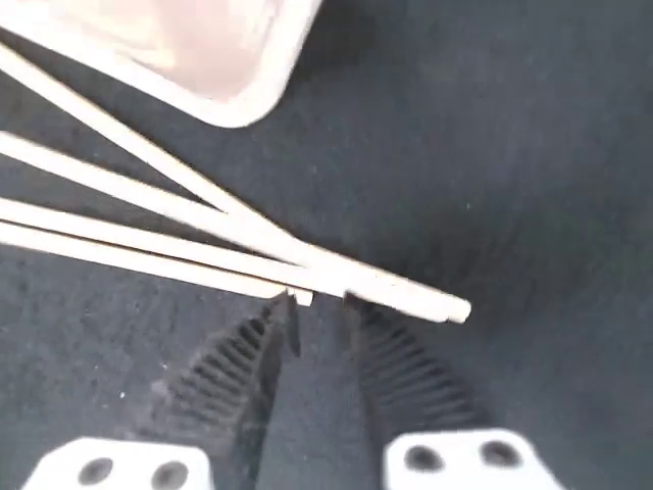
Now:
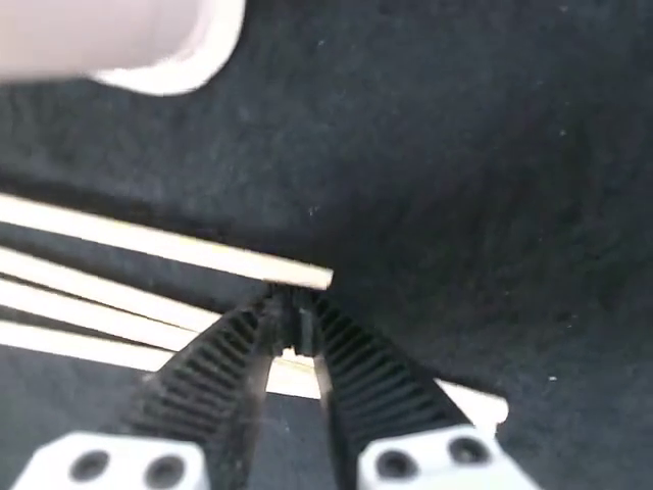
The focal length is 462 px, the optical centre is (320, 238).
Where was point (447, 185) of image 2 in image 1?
[389, 224]
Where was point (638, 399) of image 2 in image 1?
[498, 414]
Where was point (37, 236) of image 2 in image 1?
[81, 196]
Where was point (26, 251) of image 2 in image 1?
[67, 206]
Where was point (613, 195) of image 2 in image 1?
[493, 254]
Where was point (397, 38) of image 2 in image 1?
[374, 122]
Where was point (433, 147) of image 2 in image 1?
[384, 196]
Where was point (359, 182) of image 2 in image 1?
[332, 208]
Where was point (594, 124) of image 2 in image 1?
[486, 204]
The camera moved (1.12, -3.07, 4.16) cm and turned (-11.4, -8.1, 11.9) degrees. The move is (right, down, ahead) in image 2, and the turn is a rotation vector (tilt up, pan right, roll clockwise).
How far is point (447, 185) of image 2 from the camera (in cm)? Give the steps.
Same point in image 1: (389, 224)
Lens distortion: small
Corrected for the turn = (389, 224) rotated by (11.4, 8.1, -11.9) degrees = (446, 107)
Disparity in y = 107 - 185 = -78 px
Pixels from centre = 107 - 238 = -131 px
Depth = (focal length * move down - pixels from centre * move ahead) / disparity = (462 * (-3.07) - (-131) * 4.16) / (-78) = (-1418.34 - (-544.96)) / (-78) = -873.38 / (-78) = 11.2 cm
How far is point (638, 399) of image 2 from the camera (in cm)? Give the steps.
Same point in image 1: (498, 414)
Lens distortion: small
Corrected for the turn = (498, 414) rotated by (11.4, 8.1, -11.9) degrees = (592, 277)
Disparity in y = 277 - 399 = -122 px
Pixels from centre = 277 - 238 = 39 px
Depth = (focal length * move down - pixels from centre * move ahead) / disparity = (462 * (-3.07) - 39 * 4.16) / (-122) = (-1418.34 - 162.24) / (-122) = -1580.58 / (-122) = 13.0 cm
